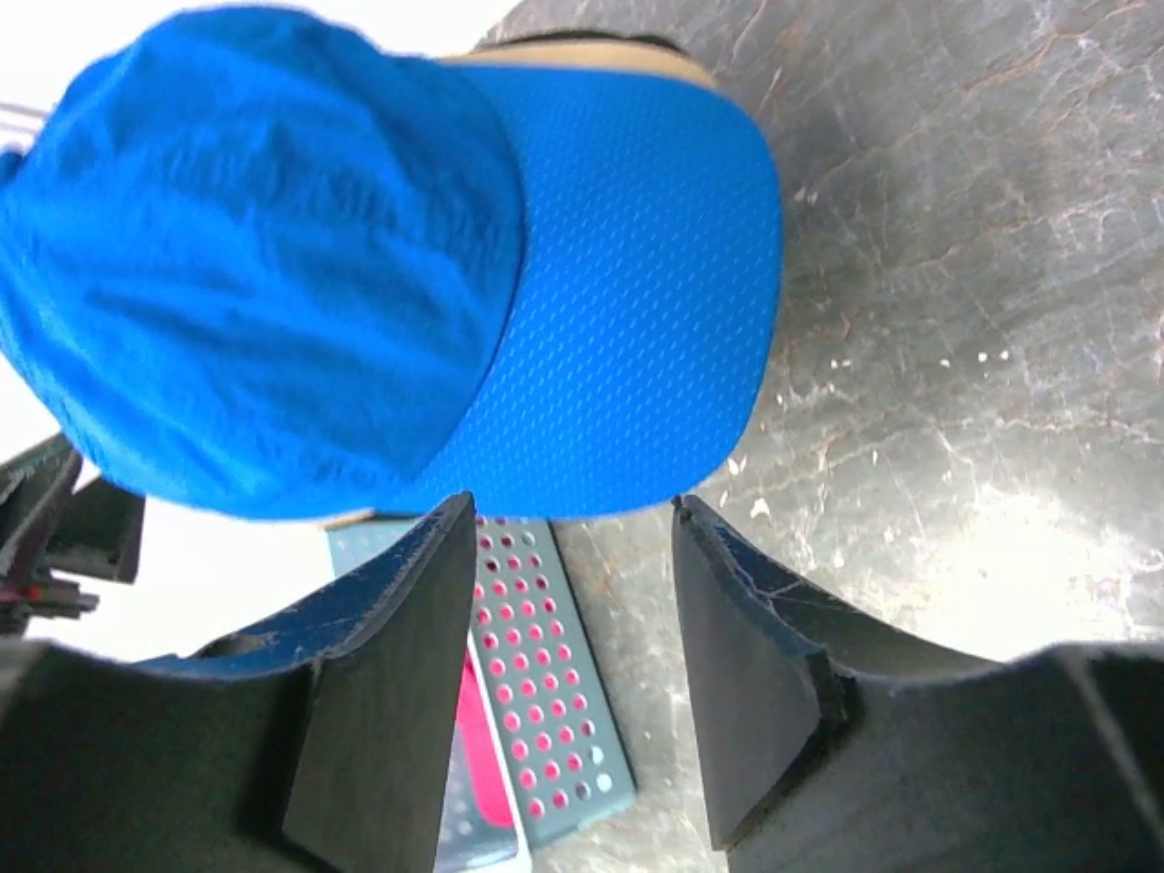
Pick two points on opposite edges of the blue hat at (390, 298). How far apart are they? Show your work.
True size ≈ 15.1 cm
Edges: (390, 57), (390, 511)
Size in pixels = 511 − 57 = 454 px
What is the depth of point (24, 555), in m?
0.347
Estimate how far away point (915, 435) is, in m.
0.274
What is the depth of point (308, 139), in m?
0.194
